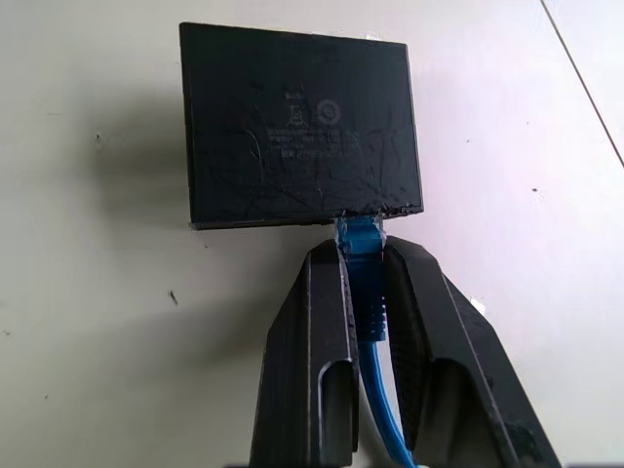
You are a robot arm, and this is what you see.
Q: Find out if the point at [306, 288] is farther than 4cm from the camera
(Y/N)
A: Y
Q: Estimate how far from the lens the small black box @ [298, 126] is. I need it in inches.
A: 3in
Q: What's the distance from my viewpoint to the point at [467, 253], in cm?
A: 12cm
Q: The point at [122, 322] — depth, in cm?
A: 9cm
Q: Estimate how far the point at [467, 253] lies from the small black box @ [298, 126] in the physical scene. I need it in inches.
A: 3in
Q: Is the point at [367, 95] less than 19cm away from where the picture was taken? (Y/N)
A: Y
